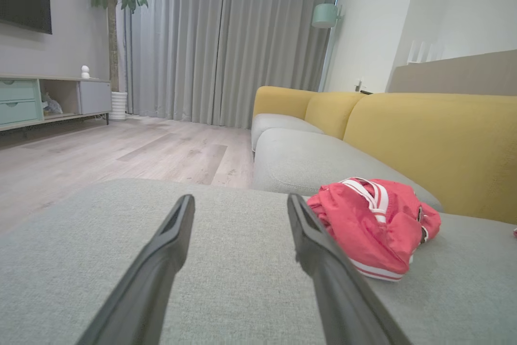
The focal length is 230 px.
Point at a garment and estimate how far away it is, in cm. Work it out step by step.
Position in the image: (374, 216)
Edges: (337, 183), (412, 255)
Span in the image = √((412 - 337)² + (255 - 183)²) = 104 px
Actual span ≈ 12.0 cm
Distance from the camera = focal length × actual span / span in the image = 230 × 12.0 / 104 = 26.5 cm
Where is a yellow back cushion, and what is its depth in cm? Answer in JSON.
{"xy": [461, 142], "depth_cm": 72.3}
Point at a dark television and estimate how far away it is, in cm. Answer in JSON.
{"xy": [25, 13], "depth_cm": 174.5}
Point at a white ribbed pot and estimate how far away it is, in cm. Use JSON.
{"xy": [118, 96], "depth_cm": 290.5}
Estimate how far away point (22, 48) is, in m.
1.859
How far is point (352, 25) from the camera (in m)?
2.496
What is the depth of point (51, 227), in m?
0.310
